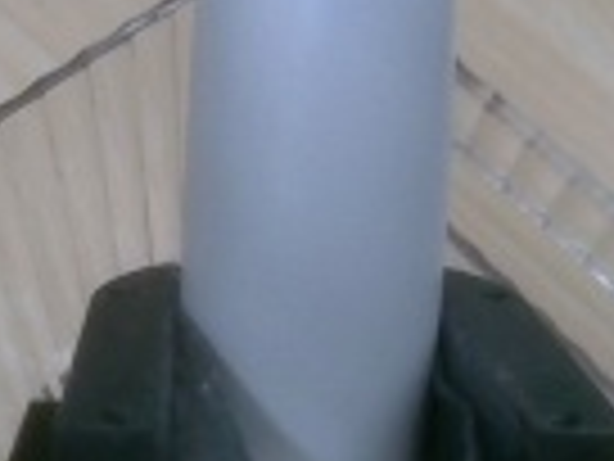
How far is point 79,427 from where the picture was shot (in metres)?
0.070

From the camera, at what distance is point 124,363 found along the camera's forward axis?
0.260 feet

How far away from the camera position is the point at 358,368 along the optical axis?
3.45 inches

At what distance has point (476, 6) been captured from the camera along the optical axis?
290 millimetres

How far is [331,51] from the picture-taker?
8.4 cm

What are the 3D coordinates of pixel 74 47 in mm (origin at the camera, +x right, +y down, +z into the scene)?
(-63, -49, 262)

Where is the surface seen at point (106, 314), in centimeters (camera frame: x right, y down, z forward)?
(-1.9, 0.8, 8.9)

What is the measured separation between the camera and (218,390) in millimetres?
89

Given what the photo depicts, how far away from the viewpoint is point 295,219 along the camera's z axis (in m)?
0.085

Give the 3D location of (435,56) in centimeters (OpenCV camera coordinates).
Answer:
(1.1, -1.5, 8.8)

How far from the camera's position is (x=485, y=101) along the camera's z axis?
26.8 cm

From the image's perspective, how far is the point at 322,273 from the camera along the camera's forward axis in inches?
3.38
